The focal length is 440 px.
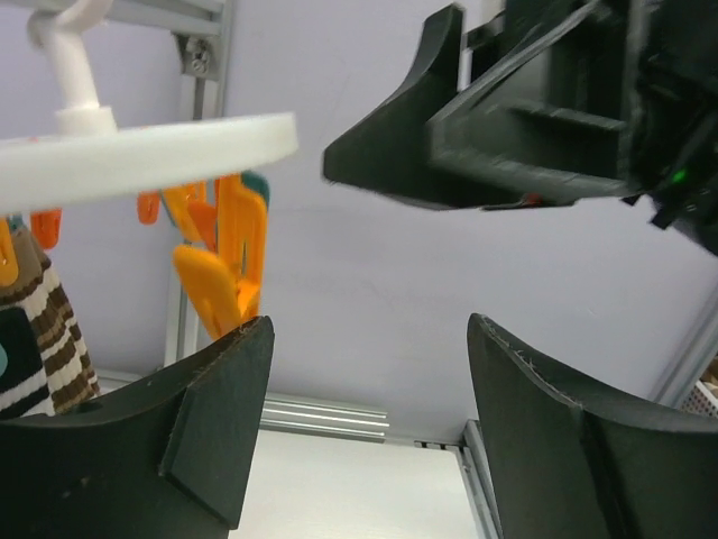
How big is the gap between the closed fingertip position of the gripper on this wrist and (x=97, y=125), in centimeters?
15.1

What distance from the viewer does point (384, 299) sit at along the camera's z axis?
1.950 ft

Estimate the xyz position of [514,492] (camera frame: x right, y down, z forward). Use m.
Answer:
(0.034, 0.051, 0.100)

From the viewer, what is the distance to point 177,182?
0.097 meters

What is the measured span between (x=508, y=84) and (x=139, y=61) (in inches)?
18.01

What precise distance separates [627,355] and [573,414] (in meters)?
0.701

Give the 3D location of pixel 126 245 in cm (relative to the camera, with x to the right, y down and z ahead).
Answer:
(-29.7, -3.1, 54.2)

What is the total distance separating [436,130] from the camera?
12.0cm

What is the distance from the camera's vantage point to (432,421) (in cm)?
69.9

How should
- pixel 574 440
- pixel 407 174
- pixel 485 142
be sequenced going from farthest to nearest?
pixel 407 174, pixel 485 142, pixel 574 440

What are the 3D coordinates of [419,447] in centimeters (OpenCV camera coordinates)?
(8.2, 26.8, 66.1)

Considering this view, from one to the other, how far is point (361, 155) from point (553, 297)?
20.19 inches

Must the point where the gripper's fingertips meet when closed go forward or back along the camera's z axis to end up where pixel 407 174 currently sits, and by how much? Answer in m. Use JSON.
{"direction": "forward", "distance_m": 0.035}

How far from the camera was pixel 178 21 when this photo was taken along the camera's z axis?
312 mm

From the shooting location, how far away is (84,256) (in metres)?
0.546

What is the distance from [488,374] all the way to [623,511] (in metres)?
0.060

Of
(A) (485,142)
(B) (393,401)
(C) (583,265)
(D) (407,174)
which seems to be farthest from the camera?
(B) (393,401)

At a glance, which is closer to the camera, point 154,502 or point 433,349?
point 154,502

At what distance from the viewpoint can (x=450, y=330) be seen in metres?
0.622

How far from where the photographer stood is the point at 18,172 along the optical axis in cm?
8.0

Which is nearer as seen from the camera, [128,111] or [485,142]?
[485,142]

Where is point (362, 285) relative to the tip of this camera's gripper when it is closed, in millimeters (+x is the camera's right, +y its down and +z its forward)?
(-3, 2, 434)

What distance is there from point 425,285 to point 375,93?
0.821 ft

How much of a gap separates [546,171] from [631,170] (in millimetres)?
37

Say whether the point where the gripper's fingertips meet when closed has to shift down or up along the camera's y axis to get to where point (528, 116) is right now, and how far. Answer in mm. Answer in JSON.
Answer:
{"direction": "up", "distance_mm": 67}

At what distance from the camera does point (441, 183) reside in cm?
19.6

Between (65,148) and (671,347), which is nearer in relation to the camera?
(65,148)
